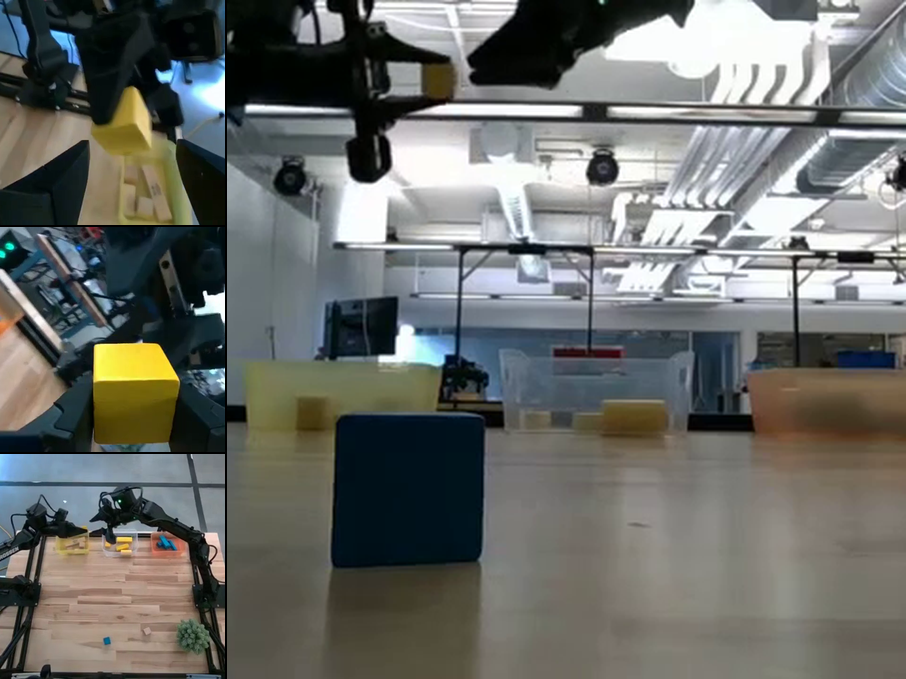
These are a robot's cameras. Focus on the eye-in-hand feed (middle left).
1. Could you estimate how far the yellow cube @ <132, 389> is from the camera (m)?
approximately 0.083 m
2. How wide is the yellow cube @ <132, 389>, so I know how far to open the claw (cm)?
approximately 3.0 cm
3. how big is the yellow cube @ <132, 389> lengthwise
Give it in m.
approximately 0.043 m
